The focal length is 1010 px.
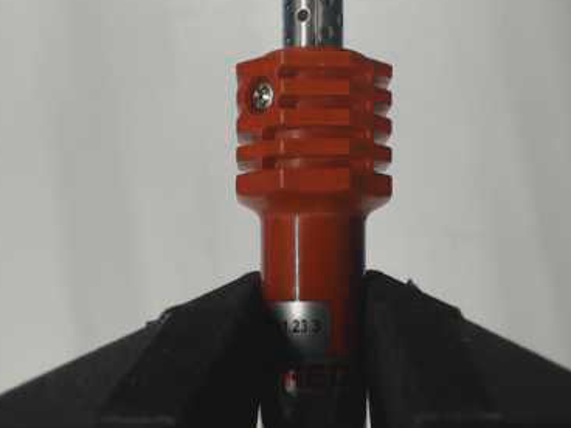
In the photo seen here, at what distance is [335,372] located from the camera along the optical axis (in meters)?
0.149

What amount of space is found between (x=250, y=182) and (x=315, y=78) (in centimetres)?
1.8

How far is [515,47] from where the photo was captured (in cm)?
27.8

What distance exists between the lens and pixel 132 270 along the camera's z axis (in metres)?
0.261

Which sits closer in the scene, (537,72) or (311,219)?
(311,219)

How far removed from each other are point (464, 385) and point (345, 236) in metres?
0.062

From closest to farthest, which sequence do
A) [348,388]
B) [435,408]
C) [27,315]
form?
[435,408] → [348,388] → [27,315]

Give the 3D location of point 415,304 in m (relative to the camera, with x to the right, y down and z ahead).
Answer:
(0.017, 0.012, 0.129)

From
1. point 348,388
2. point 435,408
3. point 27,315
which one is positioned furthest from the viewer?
point 27,315

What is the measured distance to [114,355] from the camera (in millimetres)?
104

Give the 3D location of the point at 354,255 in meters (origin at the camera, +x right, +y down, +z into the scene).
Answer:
(0.010, 0.006, 0.153)

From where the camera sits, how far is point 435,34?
10.91 inches

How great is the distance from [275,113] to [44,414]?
0.074 metres

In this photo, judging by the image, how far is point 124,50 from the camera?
0.270m

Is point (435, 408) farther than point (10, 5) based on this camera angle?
No

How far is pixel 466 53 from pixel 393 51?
20 millimetres

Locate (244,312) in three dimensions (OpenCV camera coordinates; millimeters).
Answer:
(-5, 13, 130)

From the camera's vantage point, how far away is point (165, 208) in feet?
0.866

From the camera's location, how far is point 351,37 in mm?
275

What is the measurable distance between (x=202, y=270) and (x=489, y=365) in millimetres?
169

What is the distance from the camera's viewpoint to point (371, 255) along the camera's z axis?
0.266 metres

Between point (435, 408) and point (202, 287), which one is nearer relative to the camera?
point (435, 408)
